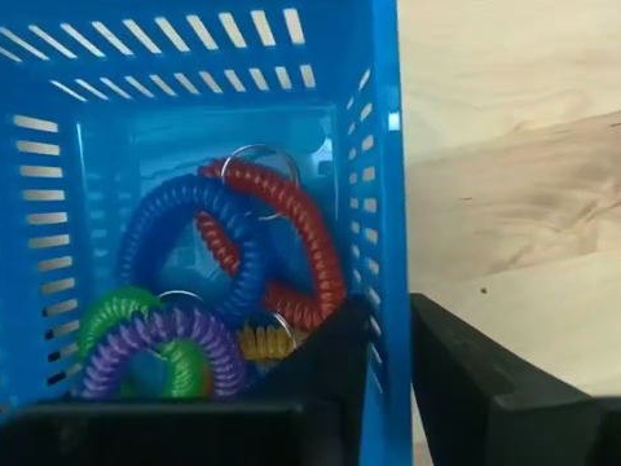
- Distance (the blue coil at x=174, y=221, the red coil at x=308, y=238) (inches): 1.9
- direct distance the purple coil at x=162, y=363–the green coil at x=104, y=311 (inches): 1.0
- the blue coil at x=174, y=221 distance from lens (inches): 5.8
